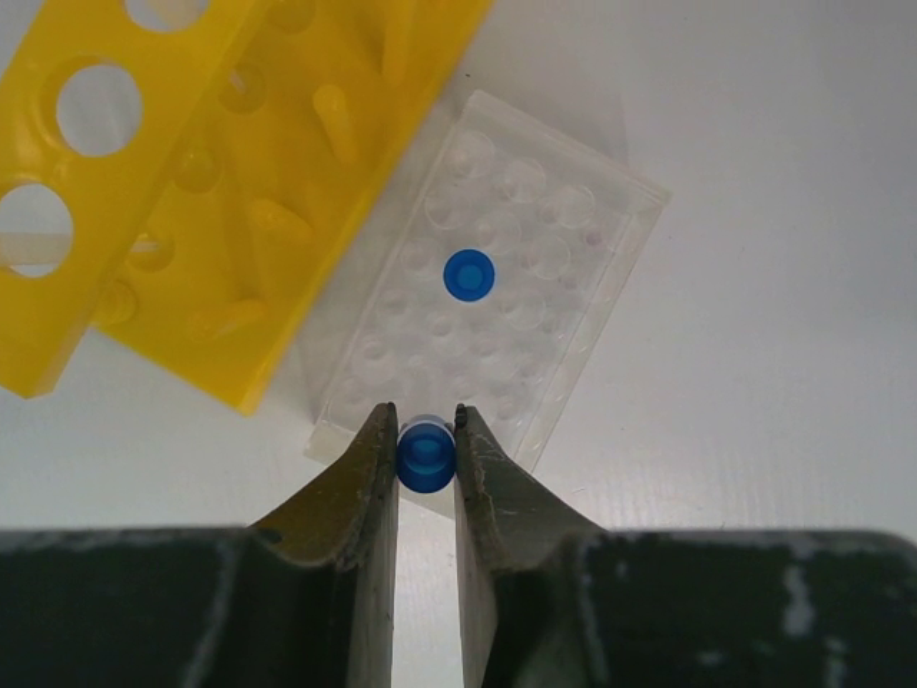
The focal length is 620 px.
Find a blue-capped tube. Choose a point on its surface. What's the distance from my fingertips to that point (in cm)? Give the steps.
Where the fingertips would meet: at (427, 420), depth ≈ 14.9 cm
Blue-capped tube: at (426, 452), depth ≈ 12.6 cm
Forward = object depth - fingertip depth = 12.6 - 14.9 = -2.3 cm
Right of the fingertips ≈ 0.0 cm
Down from the fingertips ≈ 0.4 cm
Distance = sqrt(forward^2 + right^2 + down^2) = sqrt((-2.3)^2 + 0.0^2 + 0.4^2) = 2.3 cm
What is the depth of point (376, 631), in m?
0.078
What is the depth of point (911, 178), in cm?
24.8
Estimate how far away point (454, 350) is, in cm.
23.8
